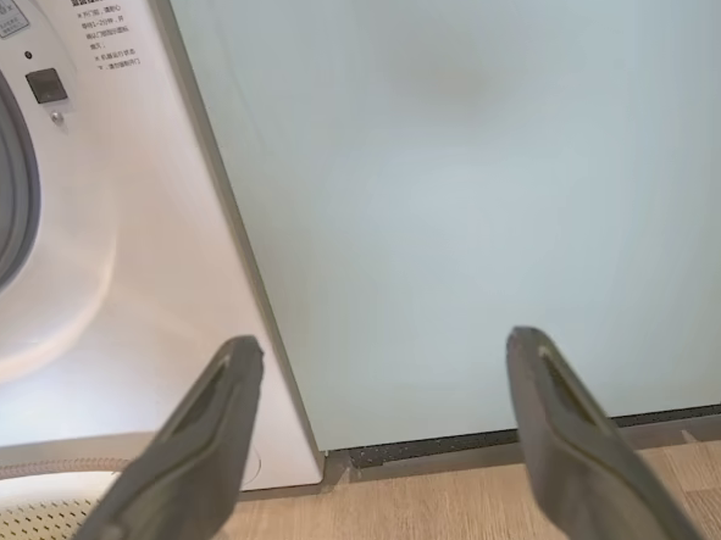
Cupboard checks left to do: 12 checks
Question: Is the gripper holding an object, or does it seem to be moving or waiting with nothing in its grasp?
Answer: Moving or waiting, holding nothing

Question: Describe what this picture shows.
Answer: An open two-fingered gripper faces a smooth pale green panel beside a white front-loading machine, with a wood-look floor below.

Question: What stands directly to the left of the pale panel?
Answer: A white front-loading machine

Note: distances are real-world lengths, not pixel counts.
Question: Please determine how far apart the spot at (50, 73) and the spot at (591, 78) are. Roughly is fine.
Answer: Just about 0.38 metres.

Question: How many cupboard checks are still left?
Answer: 12 checks

